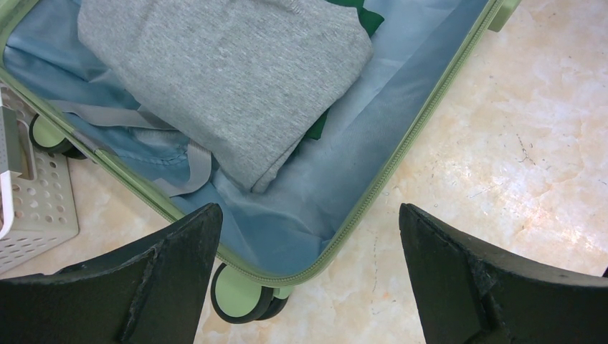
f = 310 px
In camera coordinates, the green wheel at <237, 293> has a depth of 255 millimeters.
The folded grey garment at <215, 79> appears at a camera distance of 252 millimeters.
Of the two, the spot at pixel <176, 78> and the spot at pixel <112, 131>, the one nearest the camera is the spot at pixel <176, 78>.
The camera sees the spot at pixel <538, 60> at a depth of 300 millimeters.
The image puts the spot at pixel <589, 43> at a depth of 294 millimeters.
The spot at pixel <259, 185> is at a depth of 274 millimeters.
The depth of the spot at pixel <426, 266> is 113 millimeters.
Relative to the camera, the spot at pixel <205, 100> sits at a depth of 255 millimeters.
